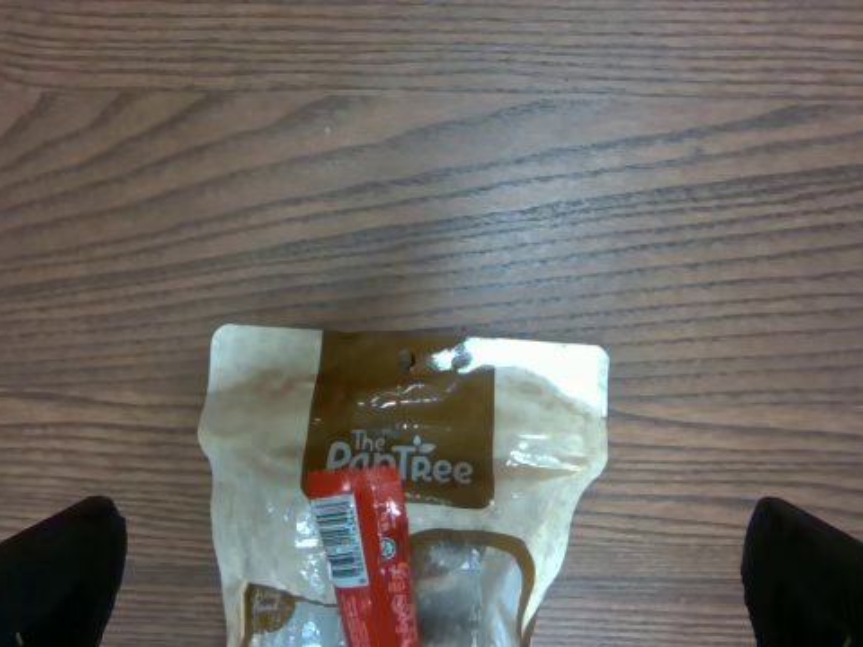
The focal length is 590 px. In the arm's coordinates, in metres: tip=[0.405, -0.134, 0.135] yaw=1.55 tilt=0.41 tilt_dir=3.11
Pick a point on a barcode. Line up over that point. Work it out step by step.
Barcode: at (335, 509)
Going straight down, the gripper lands at: (422, 396)
Error right in the picture: about -0.030 m
Error up in the picture: about -0.037 m
Picture right, in the arm's axes = (cos(yaw), sin(yaw)) = (cos(1.55), sin(1.55)) = (0.021, 1.000)
Picture up, in the arm's axes = (-sin(yaw), cos(yaw)) = (-1.000, 0.021)
Move = error right * picture right + error up * picture up = -0.030 * (0.021, 1.000) + (-0.037) * (-1.000, 0.021) = (0.036, -0.031) m
Target = tip + move = (0.405, -0.134) + (0.036, -0.031) = (0.441, -0.165) m
Length of the move = sqrt(0.036^2 + (-0.031)^2) = 0.048 m
Lined up already (within 0.02 m)? 0.048 >= 0.02, so no
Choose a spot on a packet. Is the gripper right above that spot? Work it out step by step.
Packet: at (473, 412)
Going straight down, the gripper lands at: (422, 396)
Error right in the picture: about 0.019 m
Error up in the picture: about -0.006 m
Picture right, in the arm's axes = (cos(yaw), sin(yaw)) = (cos(1.55), sin(1.55)) = (0.021, 1.000)
Picture up, in the arm's axes = (-sin(yaw), cos(yaw)) = (-1.000, 0.021)
Move = error right * picture right + error up * picture up = 0.019 * (0.021, 1.000) + (-0.006) * (-1.000, 0.021) = (0.006, 0.019) m
Target = tip + move = (0.405, -0.134) + (0.006, 0.019) = (0.411, -0.115) m
Length of the move = sqrt(0.006^2 + 0.019^2) = 0.01992 m
Lined up (within 0.02 m)? 0.01992 < 0.02, so yes
